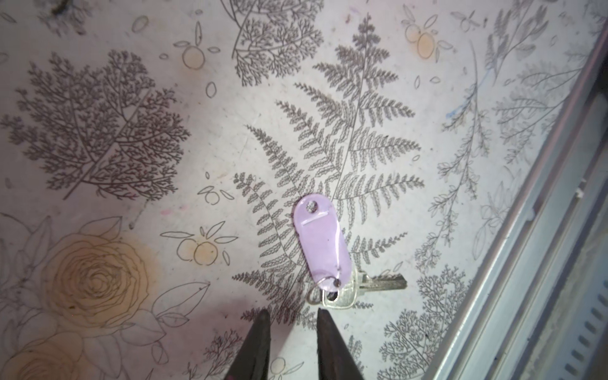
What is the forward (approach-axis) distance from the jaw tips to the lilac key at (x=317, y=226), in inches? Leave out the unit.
1.2

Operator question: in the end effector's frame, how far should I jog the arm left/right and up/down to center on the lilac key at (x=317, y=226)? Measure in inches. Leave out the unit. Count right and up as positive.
[0.5, 1.1]

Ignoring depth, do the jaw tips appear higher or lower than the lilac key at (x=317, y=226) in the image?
lower

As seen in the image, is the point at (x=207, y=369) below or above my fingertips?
below

